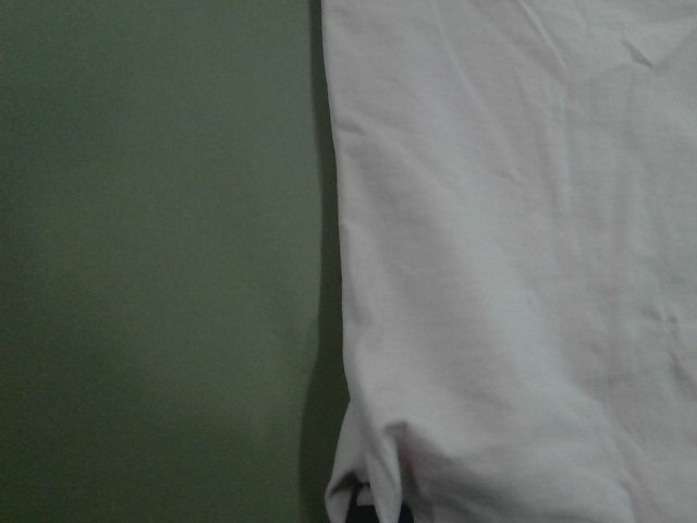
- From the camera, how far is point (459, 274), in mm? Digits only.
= 167
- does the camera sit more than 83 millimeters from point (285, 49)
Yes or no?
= Yes.
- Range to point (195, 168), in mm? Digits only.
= 168
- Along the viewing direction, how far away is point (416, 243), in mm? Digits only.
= 168
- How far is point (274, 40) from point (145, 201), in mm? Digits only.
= 75
